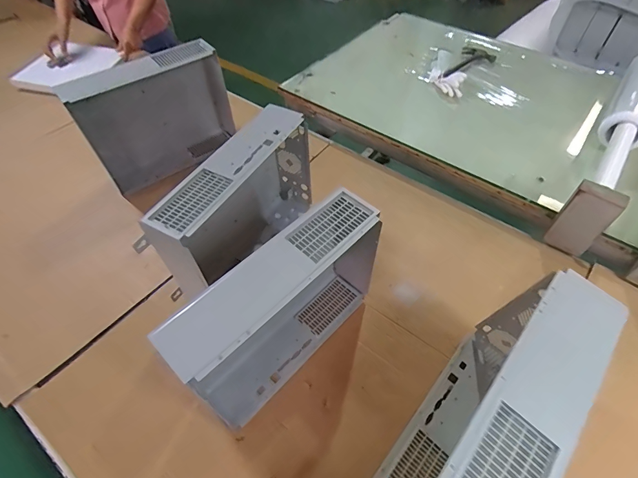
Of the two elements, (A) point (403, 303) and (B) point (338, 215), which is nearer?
(B) point (338, 215)

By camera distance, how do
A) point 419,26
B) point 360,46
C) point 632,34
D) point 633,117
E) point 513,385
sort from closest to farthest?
point 513,385, point 633,117, point 360,46, point 419,26, point 632,34

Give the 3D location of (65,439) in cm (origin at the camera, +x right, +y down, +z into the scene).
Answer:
(-52.3, 41.4, 76.4)

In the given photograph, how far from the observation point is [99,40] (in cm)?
203.9

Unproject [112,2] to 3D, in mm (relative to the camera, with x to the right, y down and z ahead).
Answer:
(-874, -1000, 1542)

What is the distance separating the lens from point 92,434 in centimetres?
76.8

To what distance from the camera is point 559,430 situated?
0.439 metres

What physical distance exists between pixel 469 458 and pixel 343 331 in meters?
0.454

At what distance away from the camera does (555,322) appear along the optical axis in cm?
50.7

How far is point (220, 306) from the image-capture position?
23.61 inches

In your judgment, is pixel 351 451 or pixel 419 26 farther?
pixel 419 26

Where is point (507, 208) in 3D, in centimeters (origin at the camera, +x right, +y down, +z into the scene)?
(55.3, -9.0, 105.5)

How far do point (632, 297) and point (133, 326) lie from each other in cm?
121.1

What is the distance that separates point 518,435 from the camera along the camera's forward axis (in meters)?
0.432

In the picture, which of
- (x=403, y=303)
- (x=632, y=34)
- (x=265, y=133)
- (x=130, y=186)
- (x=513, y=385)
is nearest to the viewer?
(x=513, y=385)

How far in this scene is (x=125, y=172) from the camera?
1.198 meters

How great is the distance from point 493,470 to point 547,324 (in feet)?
0.690

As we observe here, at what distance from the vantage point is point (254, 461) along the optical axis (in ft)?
2.296

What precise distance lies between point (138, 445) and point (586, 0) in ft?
9.065

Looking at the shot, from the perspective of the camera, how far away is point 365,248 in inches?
37.40

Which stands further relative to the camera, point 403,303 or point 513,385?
point 403,303

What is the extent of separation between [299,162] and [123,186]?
0.628 metres

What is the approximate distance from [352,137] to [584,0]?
1803 millimetres
